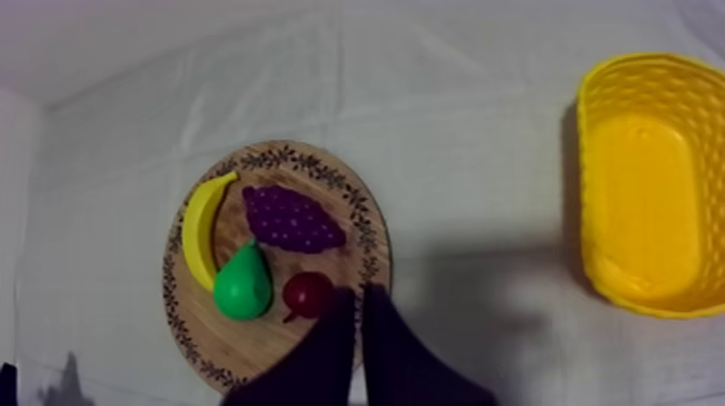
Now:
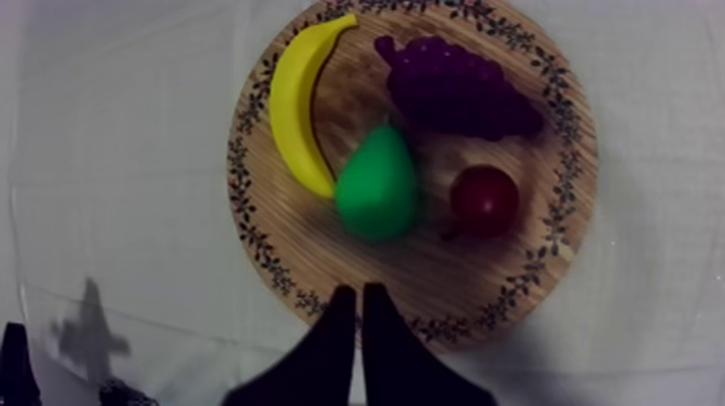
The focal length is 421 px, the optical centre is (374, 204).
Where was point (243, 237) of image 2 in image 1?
[170, 322]
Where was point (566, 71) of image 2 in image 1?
[366, 199]
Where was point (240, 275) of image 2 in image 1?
[168, 350]
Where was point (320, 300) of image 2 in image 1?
[215, 367]
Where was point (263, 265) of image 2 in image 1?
[181, 341]
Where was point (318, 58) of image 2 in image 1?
[213, 202]
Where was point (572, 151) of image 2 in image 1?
[370, 257]
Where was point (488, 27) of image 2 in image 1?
[316, 174]
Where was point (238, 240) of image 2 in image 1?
[167, 324]
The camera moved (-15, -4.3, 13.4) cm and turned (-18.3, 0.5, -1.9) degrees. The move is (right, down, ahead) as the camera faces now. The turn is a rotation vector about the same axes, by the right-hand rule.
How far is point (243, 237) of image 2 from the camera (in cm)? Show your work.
Same point in image 1: (170, 322)
Lens distortion: too large to triangulate
Depth by eye ≈ 35.8 cm
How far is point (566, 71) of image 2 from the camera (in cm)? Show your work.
Same point in image 1: (366, 199)
Lens distortion: too large to triangulate
Depth by eye ≈ 27.3 cm
